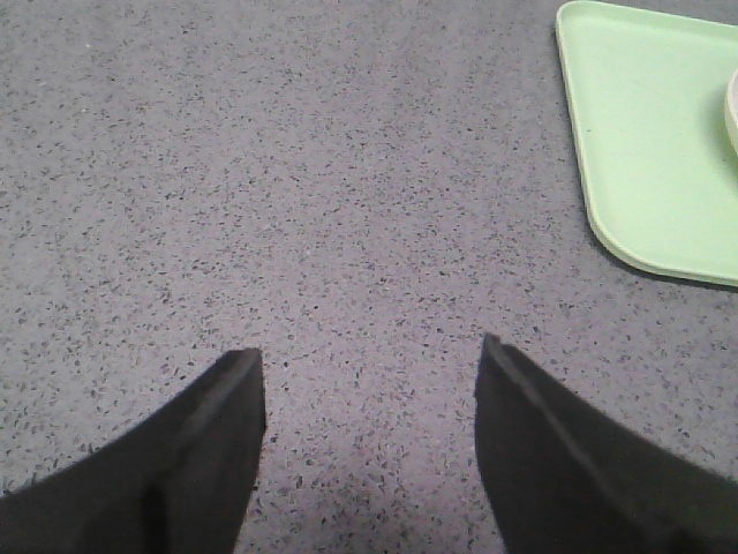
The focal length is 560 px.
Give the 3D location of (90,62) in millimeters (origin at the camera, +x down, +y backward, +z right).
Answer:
(-118, -357, -175)

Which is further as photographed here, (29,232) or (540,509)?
(29,232)

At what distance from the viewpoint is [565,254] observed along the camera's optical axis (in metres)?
0.31

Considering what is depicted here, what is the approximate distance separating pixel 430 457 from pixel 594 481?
0.560ft

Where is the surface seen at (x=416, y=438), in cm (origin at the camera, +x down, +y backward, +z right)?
(7.8, -23.8, 2.0)

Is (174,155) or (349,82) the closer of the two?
(174,155)

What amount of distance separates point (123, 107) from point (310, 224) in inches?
5.45

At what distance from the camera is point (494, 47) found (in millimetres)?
425

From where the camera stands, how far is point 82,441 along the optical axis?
0.728 ft

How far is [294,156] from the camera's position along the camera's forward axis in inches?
12.98

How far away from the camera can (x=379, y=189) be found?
0.32 m

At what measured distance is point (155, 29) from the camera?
0.39m

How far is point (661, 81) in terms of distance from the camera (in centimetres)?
42.1

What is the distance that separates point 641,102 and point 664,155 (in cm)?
5.4

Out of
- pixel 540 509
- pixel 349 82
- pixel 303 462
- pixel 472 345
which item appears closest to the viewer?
pixel 540 509

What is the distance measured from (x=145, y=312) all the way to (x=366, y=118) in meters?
0.18

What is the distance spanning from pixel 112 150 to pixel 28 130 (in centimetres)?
4.8

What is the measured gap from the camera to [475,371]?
259 mm

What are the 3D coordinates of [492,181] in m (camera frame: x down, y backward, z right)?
(-0.042, -0.338, 0.073)

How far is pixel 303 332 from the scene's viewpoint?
0.26 m

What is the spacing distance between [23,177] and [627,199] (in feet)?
1.11

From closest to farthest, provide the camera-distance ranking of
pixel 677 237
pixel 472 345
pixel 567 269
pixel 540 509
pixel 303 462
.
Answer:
pixel 540 509 < pixel 303 462 < pixel 472 345 < pixel 567 269 < pixel 677 237
